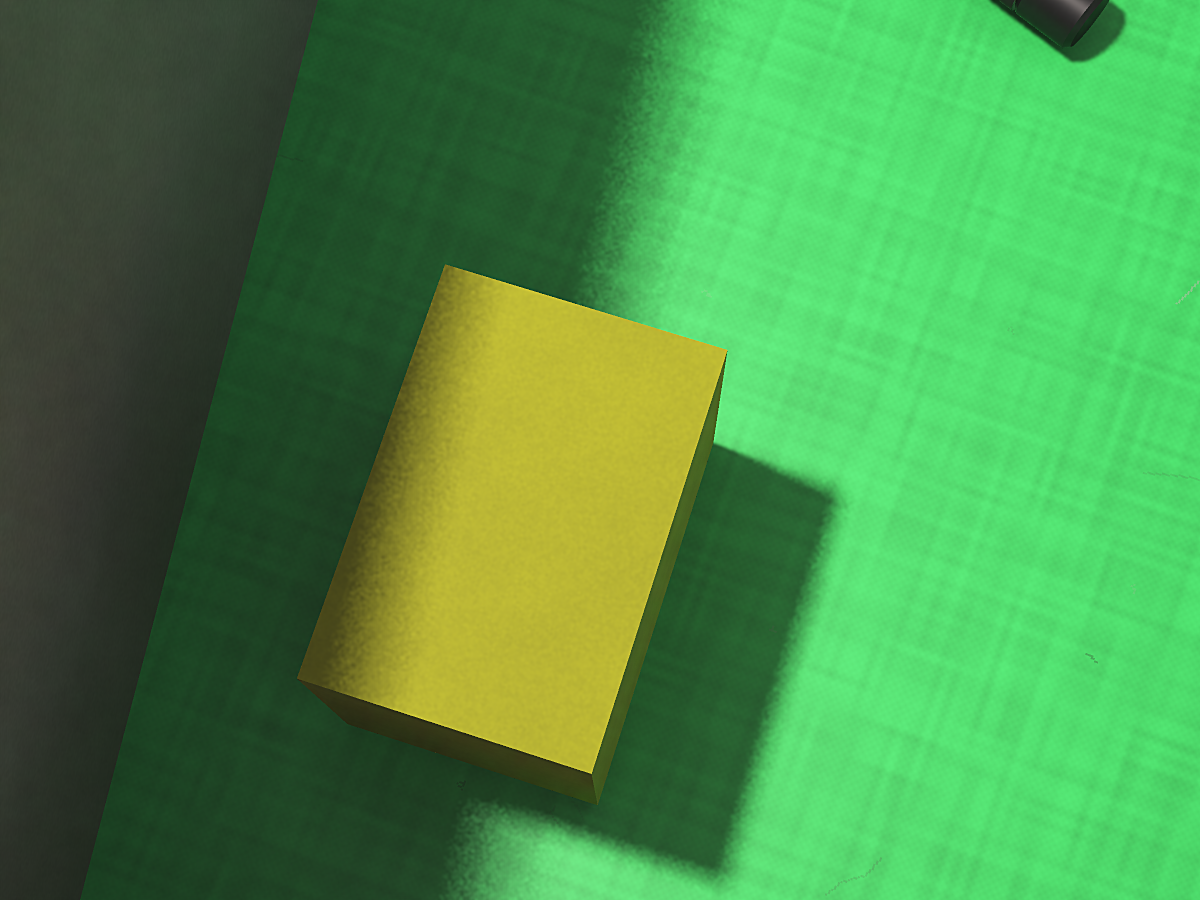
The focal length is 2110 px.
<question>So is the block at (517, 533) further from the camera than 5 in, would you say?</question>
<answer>Yep</answer>
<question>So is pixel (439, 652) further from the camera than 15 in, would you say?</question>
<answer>Nope</answer>
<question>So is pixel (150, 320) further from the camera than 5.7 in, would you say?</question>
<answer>Yep</answer>
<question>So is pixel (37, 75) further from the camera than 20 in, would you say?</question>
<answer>Nope</answer>
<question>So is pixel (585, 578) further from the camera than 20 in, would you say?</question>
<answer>Nope</answer>
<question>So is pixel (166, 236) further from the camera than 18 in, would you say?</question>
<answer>Nope</answer>
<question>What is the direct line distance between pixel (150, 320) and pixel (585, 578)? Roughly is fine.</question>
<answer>I get 3 in.</answer>
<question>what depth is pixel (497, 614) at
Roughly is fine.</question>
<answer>Looks like 11 in.</answer>
